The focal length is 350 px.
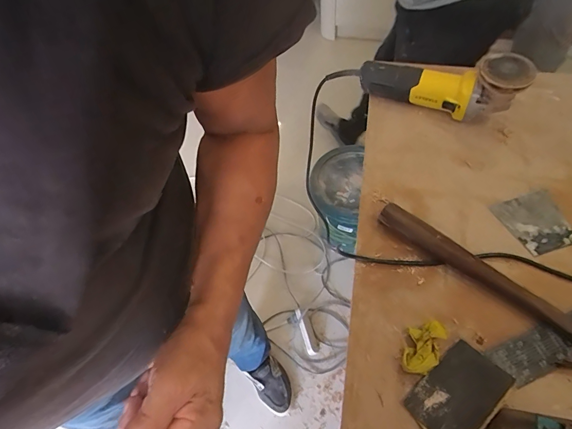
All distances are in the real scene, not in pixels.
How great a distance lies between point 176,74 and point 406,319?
397 mm

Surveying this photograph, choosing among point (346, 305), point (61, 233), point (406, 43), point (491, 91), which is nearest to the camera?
point (61, 233)

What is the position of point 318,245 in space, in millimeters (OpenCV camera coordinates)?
(126, 119, 1349)

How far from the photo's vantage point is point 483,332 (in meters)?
0.437

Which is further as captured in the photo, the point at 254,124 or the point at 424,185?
the point at 424,185

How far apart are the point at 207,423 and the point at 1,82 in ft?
0.836

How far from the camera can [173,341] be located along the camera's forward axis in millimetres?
290

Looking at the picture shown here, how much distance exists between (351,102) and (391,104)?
802 millimetres

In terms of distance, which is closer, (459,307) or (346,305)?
(459,307)

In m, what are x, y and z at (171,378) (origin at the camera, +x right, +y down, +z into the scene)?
(-0.085, 0.123, 0.271)

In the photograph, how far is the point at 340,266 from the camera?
126.5cm

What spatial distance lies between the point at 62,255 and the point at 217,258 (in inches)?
7.11

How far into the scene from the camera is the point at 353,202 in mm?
1090

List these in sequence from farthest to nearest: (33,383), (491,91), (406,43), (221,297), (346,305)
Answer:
(346,305)
(406,43)
(491,91)
(221,297)
(33,383)

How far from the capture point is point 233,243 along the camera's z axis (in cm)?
34.2

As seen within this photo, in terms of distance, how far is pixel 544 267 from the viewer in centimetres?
46.4

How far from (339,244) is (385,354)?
778mm

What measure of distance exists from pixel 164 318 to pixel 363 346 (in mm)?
247

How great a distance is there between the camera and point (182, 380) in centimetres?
27.2

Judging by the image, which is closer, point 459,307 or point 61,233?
point 61,233

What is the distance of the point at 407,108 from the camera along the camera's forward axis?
0.665 m

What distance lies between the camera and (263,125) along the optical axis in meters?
0.360

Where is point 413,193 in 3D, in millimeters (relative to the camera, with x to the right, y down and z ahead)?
(205, -34, 553)
